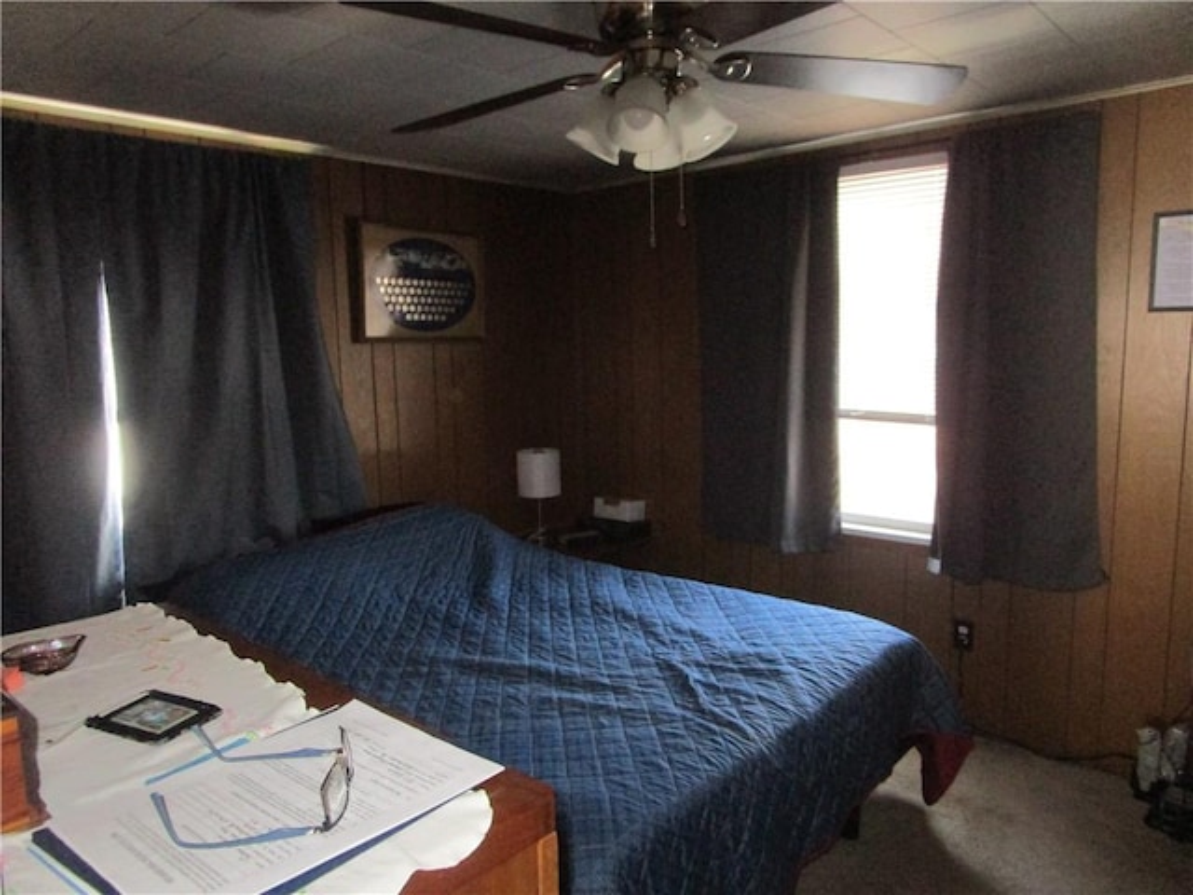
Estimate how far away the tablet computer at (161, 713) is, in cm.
133.0
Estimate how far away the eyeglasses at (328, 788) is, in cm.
107.0
